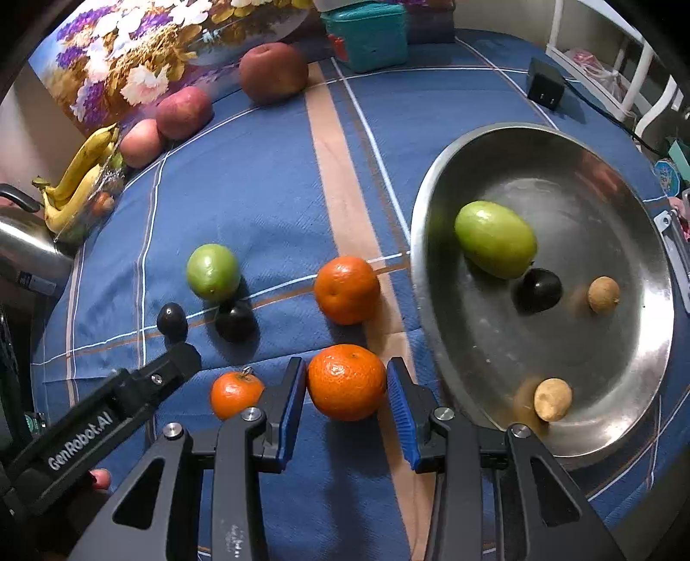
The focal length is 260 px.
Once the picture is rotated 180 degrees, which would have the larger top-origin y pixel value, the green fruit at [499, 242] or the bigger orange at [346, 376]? the green fruit
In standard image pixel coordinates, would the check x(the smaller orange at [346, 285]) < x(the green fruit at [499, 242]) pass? yes
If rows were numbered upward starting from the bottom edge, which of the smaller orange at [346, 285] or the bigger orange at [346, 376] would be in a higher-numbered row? the smaller orange
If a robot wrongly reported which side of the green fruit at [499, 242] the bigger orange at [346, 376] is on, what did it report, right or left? right
